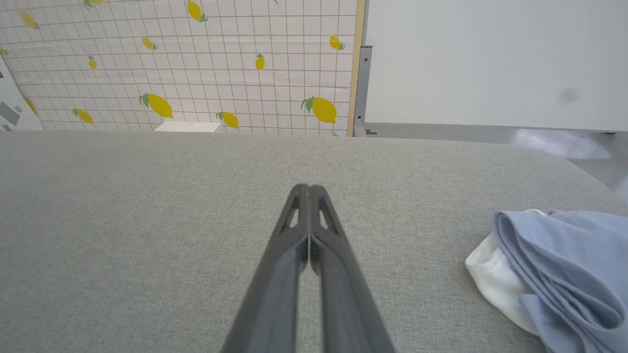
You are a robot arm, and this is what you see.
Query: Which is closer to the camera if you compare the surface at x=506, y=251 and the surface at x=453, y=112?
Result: It's the surface at x=506, y=251.
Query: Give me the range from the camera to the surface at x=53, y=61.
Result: 0.906 m from the camera.
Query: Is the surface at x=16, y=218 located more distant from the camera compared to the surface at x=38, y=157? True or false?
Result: False.
